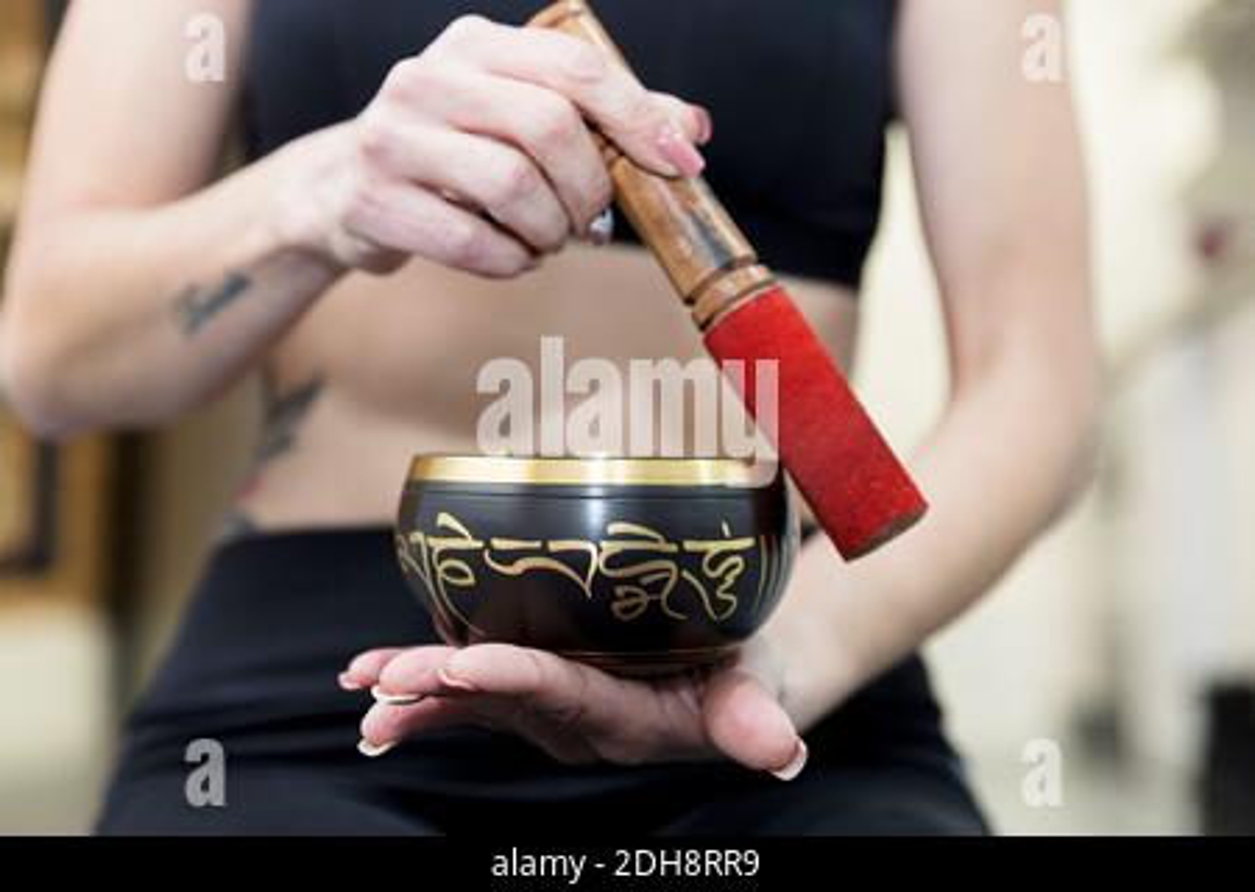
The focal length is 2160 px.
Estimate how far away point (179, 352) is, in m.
0.82
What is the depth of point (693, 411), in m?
0.81
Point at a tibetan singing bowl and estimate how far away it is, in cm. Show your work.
Location: (598, 556)
Edges: (397, 544), (790, 564)
Size in pixels = √((790 − 397)² + (564 − 544)²) = 394 px
Real size ≈ 12.5 cm
Depth = focal length × real size / size in pixels = 2160 × 12.5 / 394 = 68.5 cm
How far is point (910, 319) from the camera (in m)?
0.95
